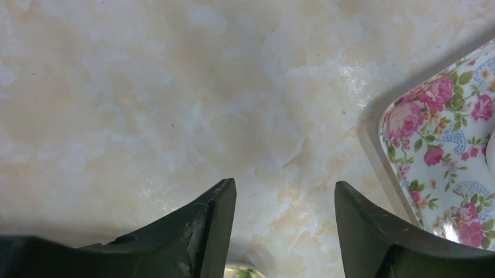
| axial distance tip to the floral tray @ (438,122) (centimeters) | 7.1 |
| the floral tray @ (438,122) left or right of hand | right |
